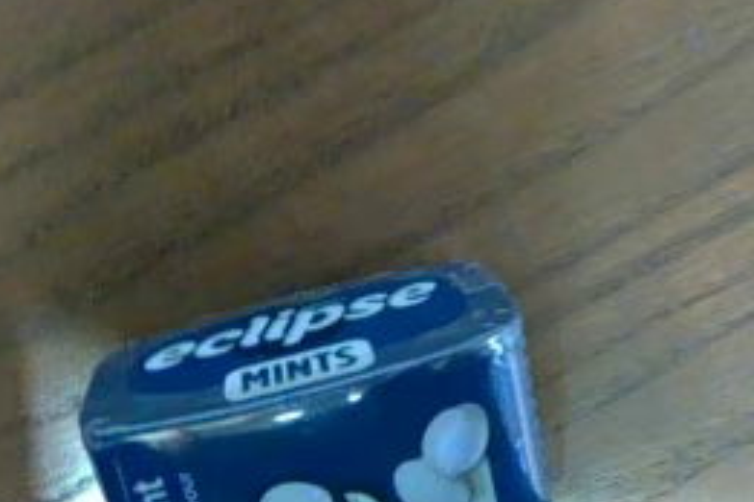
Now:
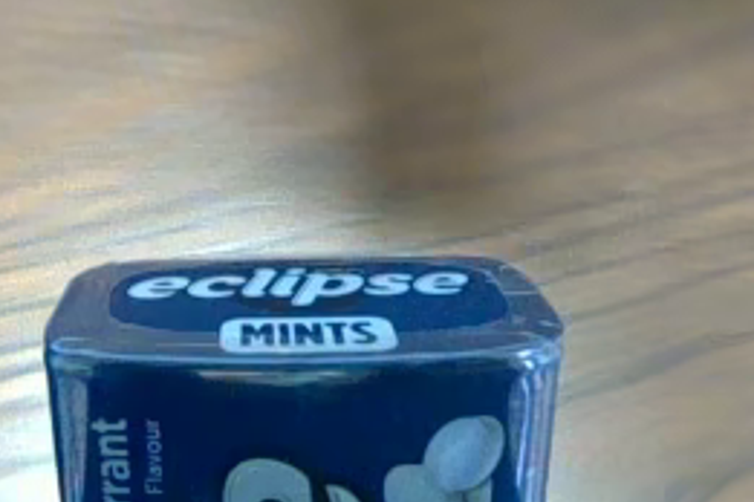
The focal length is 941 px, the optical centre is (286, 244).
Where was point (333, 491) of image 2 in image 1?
moved
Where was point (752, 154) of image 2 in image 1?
hidden
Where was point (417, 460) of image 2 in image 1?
moved
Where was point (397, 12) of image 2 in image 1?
out of view
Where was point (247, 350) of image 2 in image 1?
moved
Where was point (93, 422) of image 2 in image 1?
on the gripper
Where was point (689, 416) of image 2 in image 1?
out of view
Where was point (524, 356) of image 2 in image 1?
on the gripper
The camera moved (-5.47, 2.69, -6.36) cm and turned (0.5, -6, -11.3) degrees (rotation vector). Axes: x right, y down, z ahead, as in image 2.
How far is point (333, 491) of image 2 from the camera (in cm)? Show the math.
Same point in image 1: it moved, so can't triangulate
Estimated depth ~ 7.0 cm
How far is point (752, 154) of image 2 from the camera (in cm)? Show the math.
Same point in image 1: hidden, so can't triangulate
Estimated depth ~ 16.1 cm
